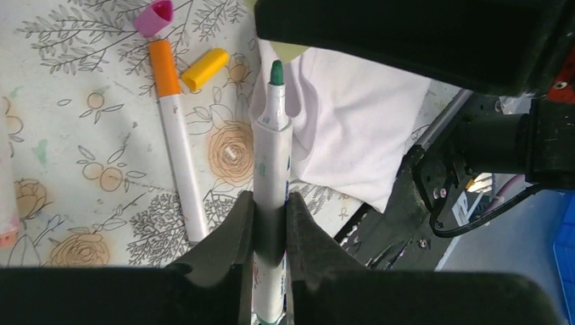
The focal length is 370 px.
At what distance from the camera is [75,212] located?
182 millimetres

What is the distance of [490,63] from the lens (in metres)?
0.095

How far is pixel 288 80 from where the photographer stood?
0.234 metres

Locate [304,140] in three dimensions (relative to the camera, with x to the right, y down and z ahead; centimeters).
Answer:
(1.1, -1.4, 22.8)

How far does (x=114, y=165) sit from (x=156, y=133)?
0.029 metres

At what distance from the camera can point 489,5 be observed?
3.46 inches

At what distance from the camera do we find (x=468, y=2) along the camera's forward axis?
0.090m

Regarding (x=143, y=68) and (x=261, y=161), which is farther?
(x=143, y=68)

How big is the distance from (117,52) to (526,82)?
18.6cm

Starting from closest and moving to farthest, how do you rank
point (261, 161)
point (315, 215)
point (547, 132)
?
1. point (261, 161)
2. point (315, 215)
3. point (547, 132)

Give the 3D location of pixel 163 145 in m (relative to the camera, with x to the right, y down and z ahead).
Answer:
(-0.072, -0.010, 0.209)

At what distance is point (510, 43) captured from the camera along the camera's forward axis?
89 millimetres

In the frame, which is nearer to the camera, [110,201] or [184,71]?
[110,201]

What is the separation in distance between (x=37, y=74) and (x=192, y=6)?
0.311 ft

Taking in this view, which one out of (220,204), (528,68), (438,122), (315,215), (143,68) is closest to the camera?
(528,68)

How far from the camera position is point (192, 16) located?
0.218 metres

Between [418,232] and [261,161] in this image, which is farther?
[418,232]

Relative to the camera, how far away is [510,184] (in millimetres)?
491

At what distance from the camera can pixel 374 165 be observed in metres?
0.288

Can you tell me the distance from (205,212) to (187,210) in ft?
0.056

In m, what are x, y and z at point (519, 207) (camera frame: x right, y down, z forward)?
(0.332, 0.065, 0.531)

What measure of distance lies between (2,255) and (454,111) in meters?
0.408

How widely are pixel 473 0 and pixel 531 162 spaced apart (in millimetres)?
310
